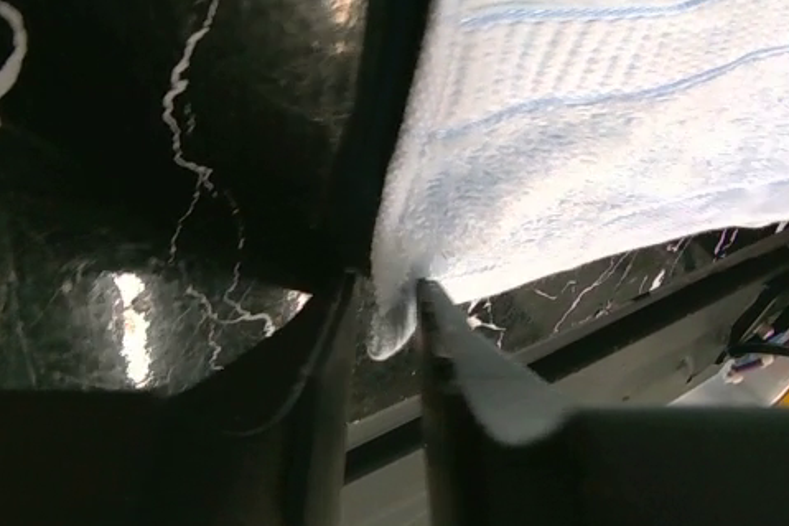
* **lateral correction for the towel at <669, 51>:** right: 2.8 inches
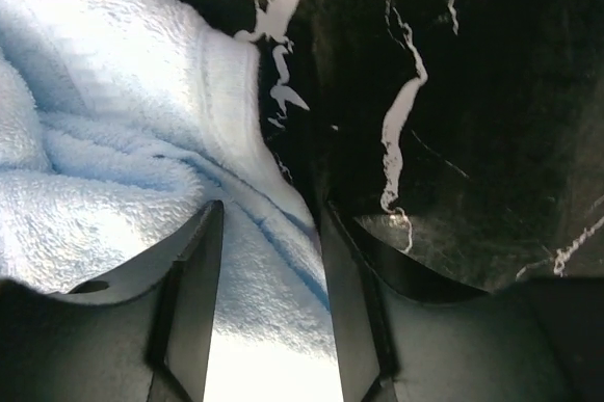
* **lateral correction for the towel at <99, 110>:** left: 2.5 inches
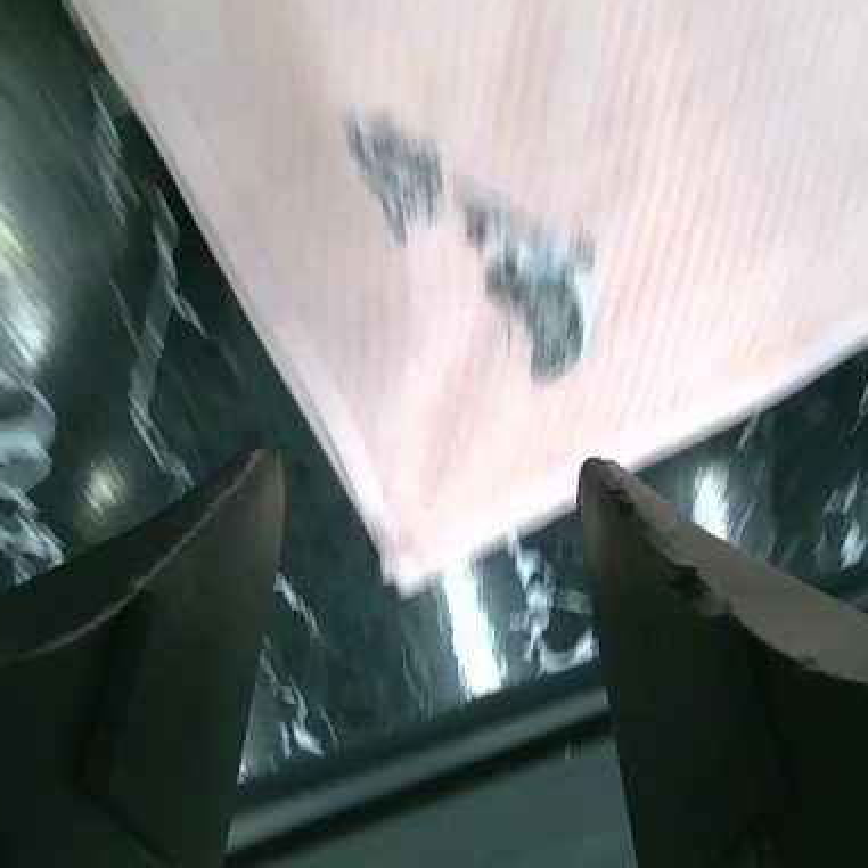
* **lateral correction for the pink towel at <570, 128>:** right: 1.3 inches
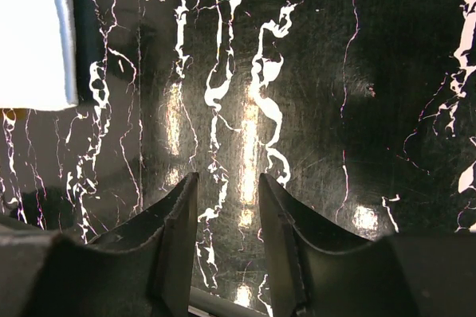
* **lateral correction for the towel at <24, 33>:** left: 8.2 inches
